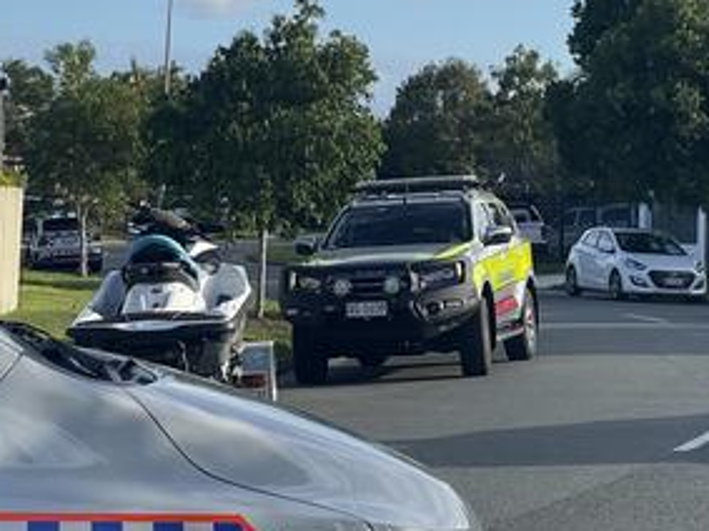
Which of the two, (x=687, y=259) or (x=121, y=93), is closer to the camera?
(x=687, y=259)

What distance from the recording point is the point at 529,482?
10.2m

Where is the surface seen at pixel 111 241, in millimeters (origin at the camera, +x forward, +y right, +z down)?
(69443, -10036, -987)

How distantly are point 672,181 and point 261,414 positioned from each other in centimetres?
3349

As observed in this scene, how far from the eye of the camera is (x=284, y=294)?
16757 millimetres

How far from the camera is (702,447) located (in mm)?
11721

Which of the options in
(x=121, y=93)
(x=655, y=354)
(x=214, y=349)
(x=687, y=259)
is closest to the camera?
(x=214, y=349)

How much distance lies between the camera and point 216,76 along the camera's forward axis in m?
24.2

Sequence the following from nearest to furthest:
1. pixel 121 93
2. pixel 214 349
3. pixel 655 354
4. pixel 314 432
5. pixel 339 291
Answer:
pixel 314 432 < pixel 214 349 < pixel 339 291 < pixel 655 354 < pixel 121 93

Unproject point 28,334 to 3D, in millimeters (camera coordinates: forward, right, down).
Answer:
(3785, -732, 155)

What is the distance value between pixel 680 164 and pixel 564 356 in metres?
17.4

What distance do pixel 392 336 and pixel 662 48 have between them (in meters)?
20.8

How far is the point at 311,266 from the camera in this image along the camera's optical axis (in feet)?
54.2

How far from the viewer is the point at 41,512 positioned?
2.77 meters

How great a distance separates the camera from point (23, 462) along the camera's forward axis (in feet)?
9.26

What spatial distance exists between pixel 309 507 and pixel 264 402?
65 cm

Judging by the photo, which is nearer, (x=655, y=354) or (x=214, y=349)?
(x=214, y=349)

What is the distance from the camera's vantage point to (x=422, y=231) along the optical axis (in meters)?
17.8

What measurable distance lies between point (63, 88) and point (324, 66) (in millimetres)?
18821

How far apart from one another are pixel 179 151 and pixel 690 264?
13.6 m

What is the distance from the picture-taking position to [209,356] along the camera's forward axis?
11.2 meters

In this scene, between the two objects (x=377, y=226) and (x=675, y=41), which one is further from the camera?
(x=675, y=41)

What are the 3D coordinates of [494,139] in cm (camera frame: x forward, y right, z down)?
(6901, 579, -522)
